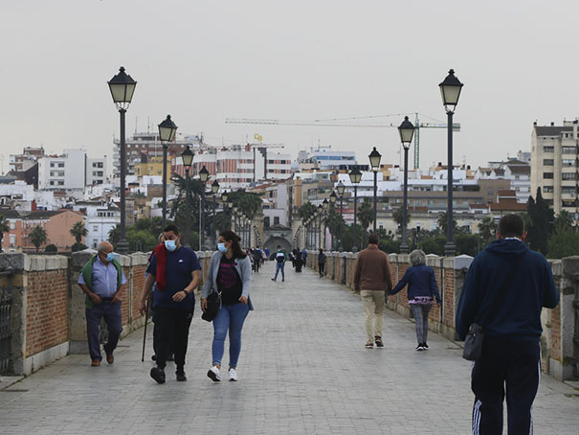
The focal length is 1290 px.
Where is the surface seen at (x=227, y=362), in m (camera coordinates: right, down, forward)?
(-0.86, 2.00, 17.79)

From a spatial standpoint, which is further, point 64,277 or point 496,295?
point 64,277

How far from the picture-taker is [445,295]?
24336 mm

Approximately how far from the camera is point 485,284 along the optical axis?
8.72m

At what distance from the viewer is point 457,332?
345 inches

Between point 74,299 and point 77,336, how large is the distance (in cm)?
57

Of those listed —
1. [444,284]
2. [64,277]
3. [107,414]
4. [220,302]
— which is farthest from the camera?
[444,284]

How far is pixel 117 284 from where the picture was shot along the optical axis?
1741 centimetres

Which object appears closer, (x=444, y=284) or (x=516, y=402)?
(x=516, y=402)

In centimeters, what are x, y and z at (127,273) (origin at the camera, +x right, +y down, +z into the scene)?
(-299, 104, 2393)

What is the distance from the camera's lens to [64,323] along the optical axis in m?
18.9

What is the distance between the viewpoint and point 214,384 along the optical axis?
14813 mm

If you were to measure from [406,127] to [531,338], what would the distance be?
26.1 meters

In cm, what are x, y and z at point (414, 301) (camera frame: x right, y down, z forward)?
(203, 136, 2082)

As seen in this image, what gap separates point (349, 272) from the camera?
52682 millimetres

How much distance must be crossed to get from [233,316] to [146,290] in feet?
4.14

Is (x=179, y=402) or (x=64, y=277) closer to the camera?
(x=179, y=402)

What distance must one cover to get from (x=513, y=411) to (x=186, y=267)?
7357 millimetres

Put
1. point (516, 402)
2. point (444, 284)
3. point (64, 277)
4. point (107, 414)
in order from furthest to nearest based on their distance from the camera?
1. point (444, 284)
2. point (64, 277)
3. point (107, 414)
4. point (516, 402)

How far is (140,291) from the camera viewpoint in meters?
26.4

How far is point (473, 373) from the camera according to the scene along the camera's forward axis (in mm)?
8836

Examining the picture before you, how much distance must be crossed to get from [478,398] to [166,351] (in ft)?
22.1

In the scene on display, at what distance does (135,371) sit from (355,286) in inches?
210
